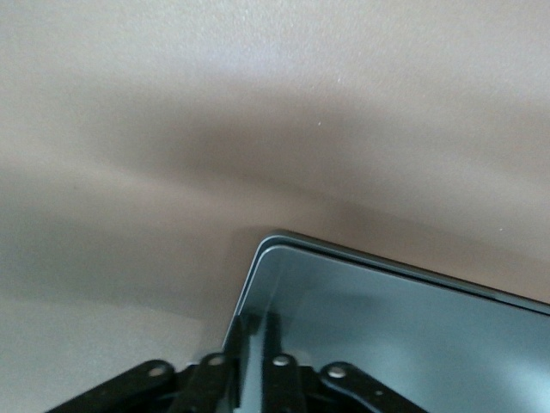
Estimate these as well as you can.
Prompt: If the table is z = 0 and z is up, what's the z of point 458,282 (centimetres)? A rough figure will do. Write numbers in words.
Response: zero centimetres

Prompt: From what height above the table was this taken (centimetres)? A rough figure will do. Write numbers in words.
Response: fourteen centimetres

